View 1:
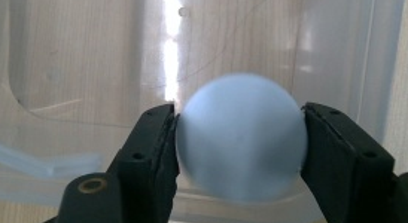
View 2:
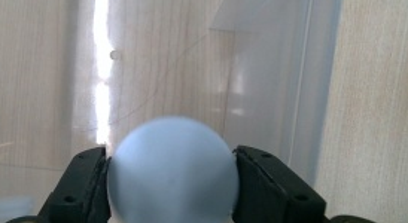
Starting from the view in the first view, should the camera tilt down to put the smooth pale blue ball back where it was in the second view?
No.

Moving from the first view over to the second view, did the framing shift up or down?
Up.

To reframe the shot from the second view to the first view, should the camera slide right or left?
Left.

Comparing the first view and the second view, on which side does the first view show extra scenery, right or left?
Left.

